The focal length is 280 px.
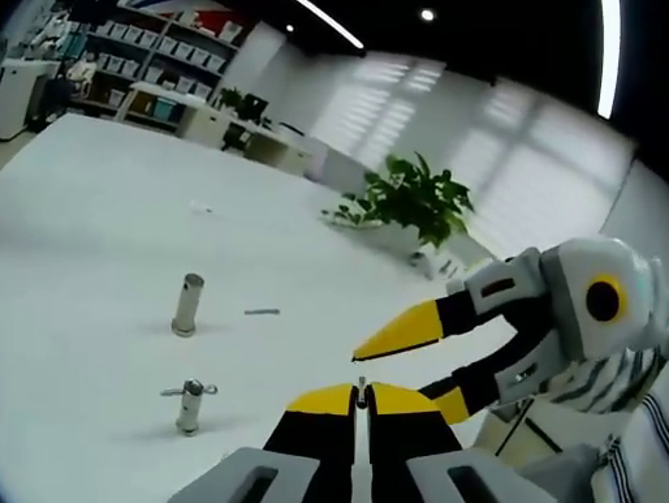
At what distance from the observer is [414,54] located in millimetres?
2978

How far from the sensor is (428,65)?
2.82 m

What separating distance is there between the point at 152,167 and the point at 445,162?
2.68m

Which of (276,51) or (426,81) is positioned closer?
(426,81)

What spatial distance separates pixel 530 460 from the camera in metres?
1.22

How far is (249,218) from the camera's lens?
0.58 m

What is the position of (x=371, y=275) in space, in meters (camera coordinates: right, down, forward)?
(0.090, 0.058, 0.664)

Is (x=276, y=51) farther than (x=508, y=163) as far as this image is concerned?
Yes

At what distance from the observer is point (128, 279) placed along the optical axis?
0.820 feet

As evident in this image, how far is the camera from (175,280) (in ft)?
0.98

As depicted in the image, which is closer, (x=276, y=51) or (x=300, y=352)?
(x=300, y=352)

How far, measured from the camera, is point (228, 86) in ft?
13.16

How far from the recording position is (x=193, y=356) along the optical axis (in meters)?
0.23

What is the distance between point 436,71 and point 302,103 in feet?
7.77

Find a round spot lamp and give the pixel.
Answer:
[427, 14]

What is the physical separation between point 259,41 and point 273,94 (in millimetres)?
1152

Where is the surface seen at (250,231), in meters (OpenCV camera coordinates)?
(-0.167, -0.041, 0.529)

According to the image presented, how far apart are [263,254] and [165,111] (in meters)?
4.65
